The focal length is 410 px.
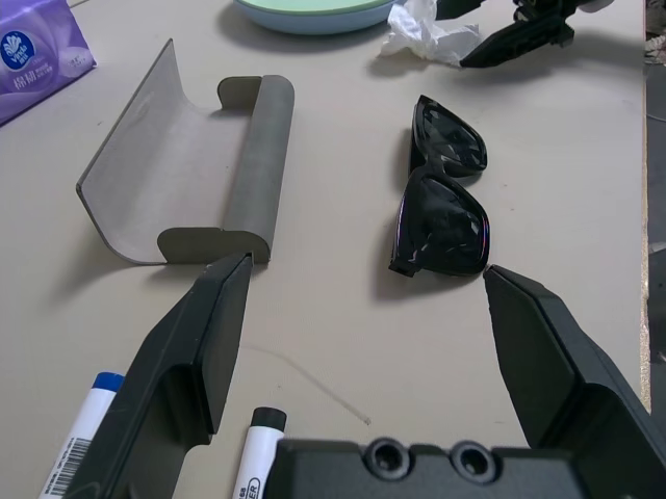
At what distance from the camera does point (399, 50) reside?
0.382 metres

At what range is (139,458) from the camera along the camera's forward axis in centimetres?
6.6

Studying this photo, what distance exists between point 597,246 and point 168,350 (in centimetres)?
23.8

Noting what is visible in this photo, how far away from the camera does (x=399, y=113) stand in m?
0.319

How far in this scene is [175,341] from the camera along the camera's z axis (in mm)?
83

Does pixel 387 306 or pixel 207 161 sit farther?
pixel 207 161

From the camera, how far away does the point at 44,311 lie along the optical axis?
8.49 inches

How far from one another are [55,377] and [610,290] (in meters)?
0.281

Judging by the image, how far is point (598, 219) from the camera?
244mm

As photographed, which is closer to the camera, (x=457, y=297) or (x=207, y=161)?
(x=457, y=297)

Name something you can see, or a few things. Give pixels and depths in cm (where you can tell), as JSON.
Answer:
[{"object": "open grey glasses case", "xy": [208, 172]}, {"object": "black sunglasses", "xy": [441, 187], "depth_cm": 23.9}]

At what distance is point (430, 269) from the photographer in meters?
0.212

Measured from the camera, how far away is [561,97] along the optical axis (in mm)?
326

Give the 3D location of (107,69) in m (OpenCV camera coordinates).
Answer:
(-0.208, -0.168, 0.375)

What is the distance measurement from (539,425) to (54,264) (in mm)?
254

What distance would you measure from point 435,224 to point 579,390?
15.2cm

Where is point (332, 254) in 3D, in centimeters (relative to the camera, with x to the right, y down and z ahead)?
(0.0, 0.2, 23.4)
